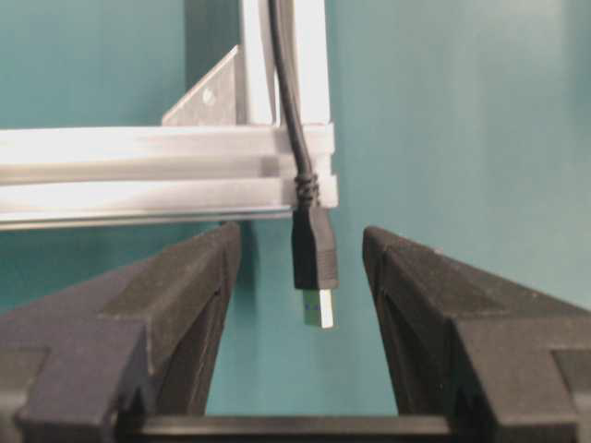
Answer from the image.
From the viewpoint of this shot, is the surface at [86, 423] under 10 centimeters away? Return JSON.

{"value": true}

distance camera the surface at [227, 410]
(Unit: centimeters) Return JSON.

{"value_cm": 21.7}

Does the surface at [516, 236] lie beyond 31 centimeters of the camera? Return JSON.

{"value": false}

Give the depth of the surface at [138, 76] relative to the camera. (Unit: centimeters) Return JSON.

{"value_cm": 22.9}

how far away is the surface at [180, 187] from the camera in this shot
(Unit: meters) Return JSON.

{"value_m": 0.199}

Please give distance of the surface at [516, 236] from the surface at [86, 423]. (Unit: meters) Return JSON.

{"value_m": 0.211}

